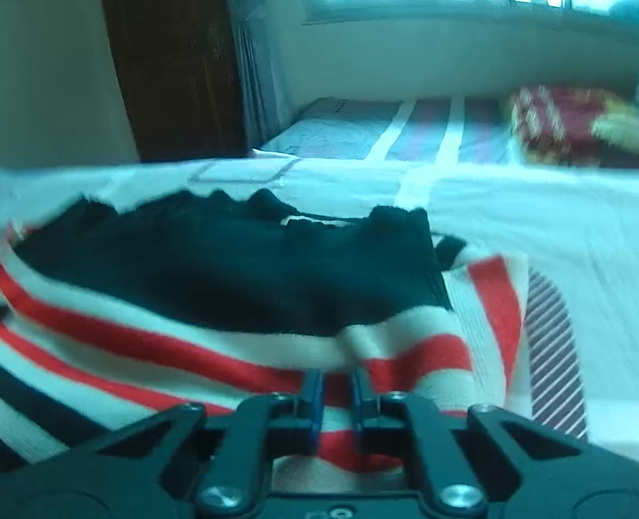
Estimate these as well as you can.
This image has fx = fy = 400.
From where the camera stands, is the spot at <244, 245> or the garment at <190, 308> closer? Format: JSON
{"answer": "garment at <190, 308>"}

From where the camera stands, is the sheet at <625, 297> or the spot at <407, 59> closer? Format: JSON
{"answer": "sheet at <625, 297>"}

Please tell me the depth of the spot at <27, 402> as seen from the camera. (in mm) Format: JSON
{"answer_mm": 165}

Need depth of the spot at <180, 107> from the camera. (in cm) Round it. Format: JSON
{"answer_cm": 206}

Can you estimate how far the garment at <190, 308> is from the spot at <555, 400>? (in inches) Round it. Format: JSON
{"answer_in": 7}

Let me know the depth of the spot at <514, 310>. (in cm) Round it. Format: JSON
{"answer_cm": 17}

